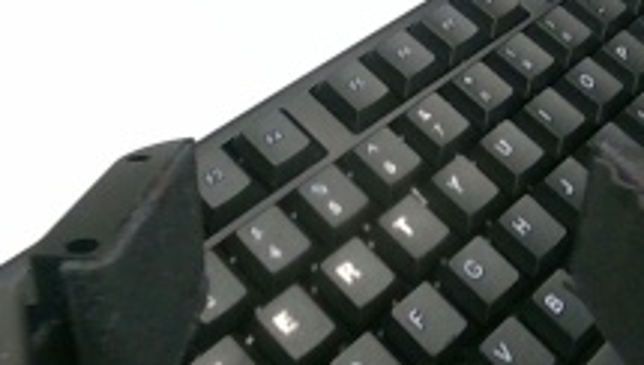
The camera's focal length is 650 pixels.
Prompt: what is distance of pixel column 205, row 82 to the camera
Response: 20.5 centimetres

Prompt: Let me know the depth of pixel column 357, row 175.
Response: 16.7 centimetres

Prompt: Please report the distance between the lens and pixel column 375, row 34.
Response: 19.3 centimetres

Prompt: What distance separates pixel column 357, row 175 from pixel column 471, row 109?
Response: 3.9 centimetres

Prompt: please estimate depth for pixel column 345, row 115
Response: 17.7 centimetres

